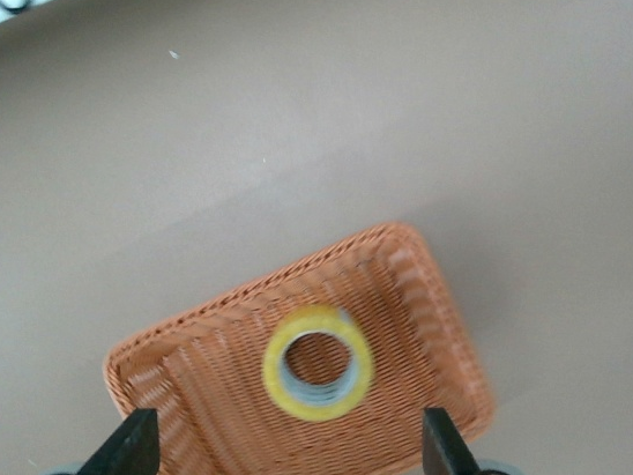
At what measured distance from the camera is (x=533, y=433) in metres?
0.511

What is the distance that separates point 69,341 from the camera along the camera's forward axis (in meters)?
0.495

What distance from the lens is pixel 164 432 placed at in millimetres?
461

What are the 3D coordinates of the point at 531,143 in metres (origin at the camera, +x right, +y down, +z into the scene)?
(0.237, -0.103, 0.492)

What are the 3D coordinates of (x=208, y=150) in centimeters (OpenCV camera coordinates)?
(-11.6, -9.3, 48.5)

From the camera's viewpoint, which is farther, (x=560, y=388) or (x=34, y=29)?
(x=560, y=388)

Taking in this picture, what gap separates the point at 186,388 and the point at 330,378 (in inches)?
6.40

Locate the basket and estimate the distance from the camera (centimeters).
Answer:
(138,365), 46.0 centimeters

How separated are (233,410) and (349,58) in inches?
16.09

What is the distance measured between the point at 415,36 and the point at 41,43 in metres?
0.397

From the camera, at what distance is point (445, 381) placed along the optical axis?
0.493 metres

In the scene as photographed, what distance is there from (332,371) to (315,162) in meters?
0.234

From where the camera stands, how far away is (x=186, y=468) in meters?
0.467

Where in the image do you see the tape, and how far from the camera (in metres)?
(319, 363), 0.501 metres

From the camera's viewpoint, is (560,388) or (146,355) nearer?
(146,355)

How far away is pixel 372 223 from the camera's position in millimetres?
495

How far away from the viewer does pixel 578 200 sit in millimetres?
496

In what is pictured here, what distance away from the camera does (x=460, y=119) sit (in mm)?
489
